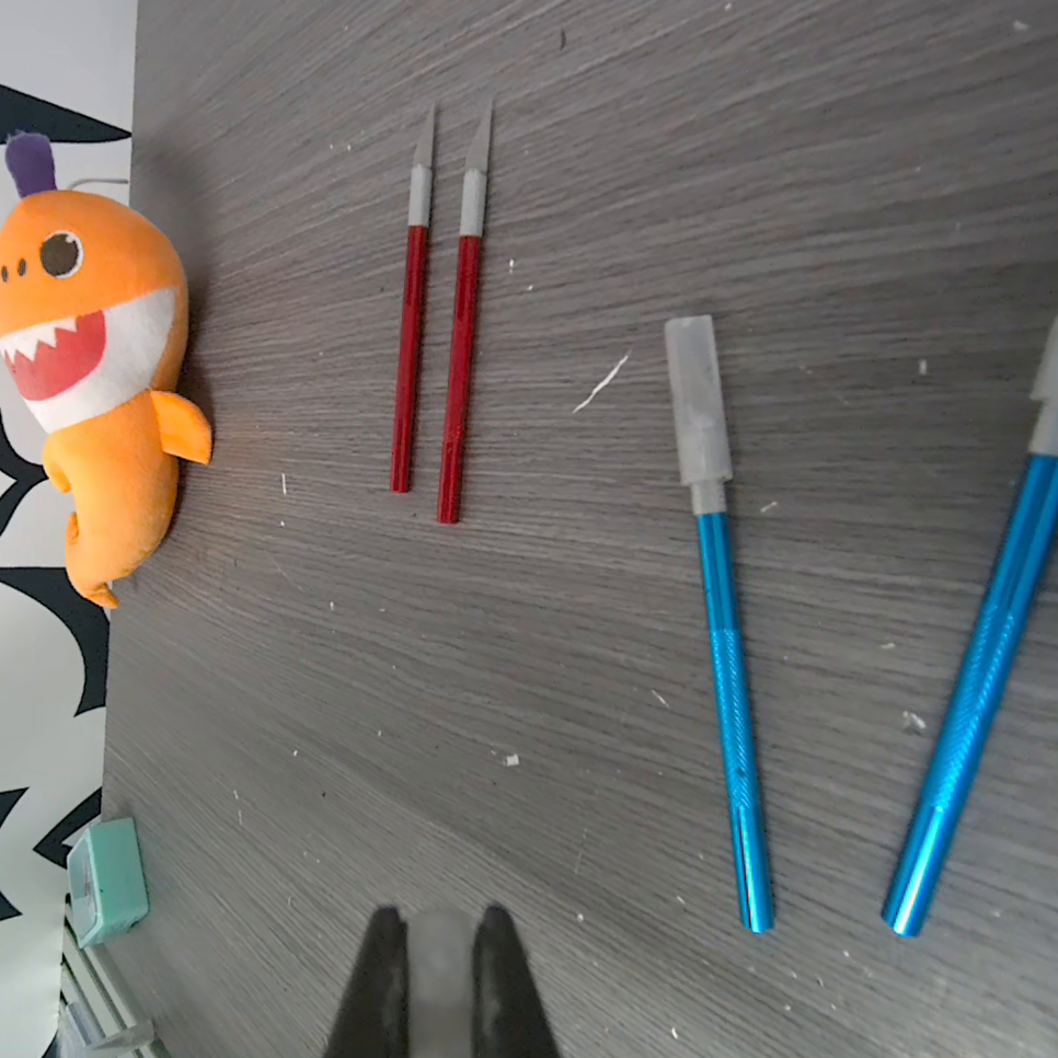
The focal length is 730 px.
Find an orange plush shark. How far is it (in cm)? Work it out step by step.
Location: (88, 280)
Edges: (17, 386), (186, 332)
Apparent span = √((186 − 17)² + (386 − 332)²) = 177 px
Actual span ≈ 9.3 cm
Depth = focal length × actual span ÷ apparent span = 730 × 9.3 ÷ 177 = 38.4 cm
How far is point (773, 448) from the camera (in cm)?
18.3
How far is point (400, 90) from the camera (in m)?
0.304
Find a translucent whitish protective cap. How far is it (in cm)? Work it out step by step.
Location: (694, 358)
Edges: (687, 316), (710, 512)
Apparent span = √((710 − 687)² + (512 − 316)²) = 197 px
Actual span ≈ 4.8 cm
Depth = focal length × actual span ÷ apparent span = 730 × 4.8 ÷ 197 = 17.8 cm
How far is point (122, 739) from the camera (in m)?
0.536
